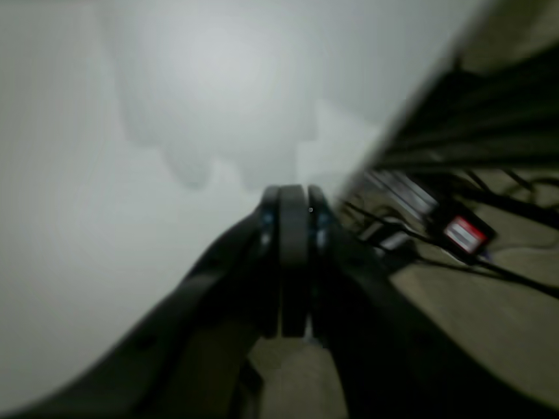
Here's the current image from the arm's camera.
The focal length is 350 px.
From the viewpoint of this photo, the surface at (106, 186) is 15 centimeters away.
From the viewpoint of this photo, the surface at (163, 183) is 15 centimeters away.
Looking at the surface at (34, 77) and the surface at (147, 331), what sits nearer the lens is the surface at (147, 331).
